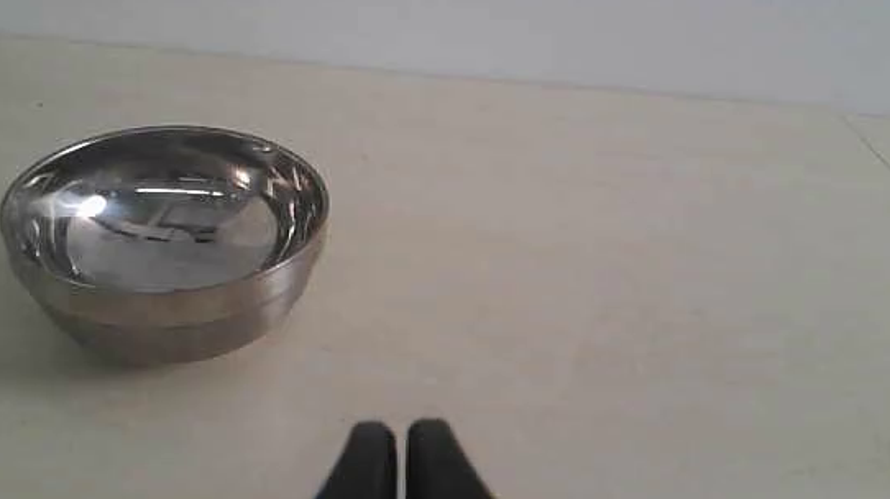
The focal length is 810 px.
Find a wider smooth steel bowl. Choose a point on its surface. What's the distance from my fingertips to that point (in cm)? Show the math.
Where the fingertips would meet: at (404, 477), depth ≈ 12.0 cm
Wider smooth steel bowl: at (166, 238), depth ≈ 42.7 cm
Forward = object depth - fingertip depth = 42.7 - 12.0 = 30.7 cm
Right of the fingertips ≈ -12.7 cm
Down from the fingertips ≈ -4.4 cm
Total distance = sqrt(forward^2 + right^2 + down^2) = sqrt(30.7^2 + (-12.7)^2 + (-4.4)^2) = 33.5 cm
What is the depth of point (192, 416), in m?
0.340
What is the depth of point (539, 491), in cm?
32.4
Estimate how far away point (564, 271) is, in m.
0.452
